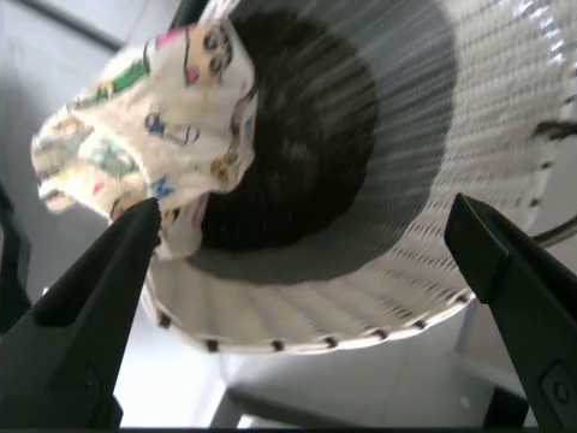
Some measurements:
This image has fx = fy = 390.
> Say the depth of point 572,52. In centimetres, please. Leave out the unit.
36.6
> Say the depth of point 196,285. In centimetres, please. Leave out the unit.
32.1
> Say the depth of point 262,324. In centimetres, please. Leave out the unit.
28.9
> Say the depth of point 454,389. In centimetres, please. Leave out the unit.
101.2
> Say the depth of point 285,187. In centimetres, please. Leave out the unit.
72.1
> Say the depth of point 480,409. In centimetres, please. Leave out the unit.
106.3
